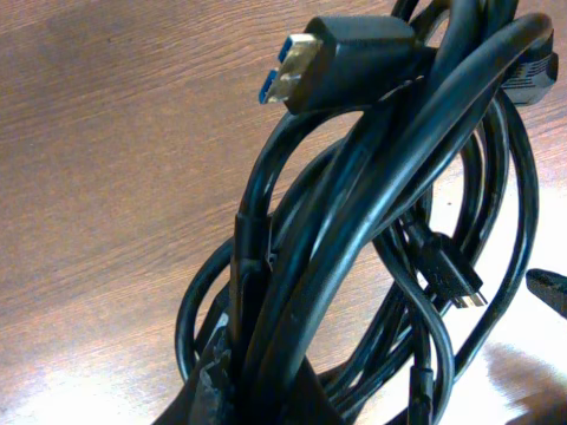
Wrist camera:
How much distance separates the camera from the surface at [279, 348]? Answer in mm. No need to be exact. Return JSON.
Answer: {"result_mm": 71}
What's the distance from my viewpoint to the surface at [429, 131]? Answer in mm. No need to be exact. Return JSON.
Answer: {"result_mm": 71}
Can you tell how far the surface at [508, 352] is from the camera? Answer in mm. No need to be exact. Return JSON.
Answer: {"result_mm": 441}
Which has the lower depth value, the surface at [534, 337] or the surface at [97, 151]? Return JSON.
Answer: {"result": "surface at [97, 151]"}
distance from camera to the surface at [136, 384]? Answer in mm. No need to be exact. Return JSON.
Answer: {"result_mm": 401}
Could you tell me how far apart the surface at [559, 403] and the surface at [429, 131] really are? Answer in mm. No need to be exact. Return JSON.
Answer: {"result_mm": 531}
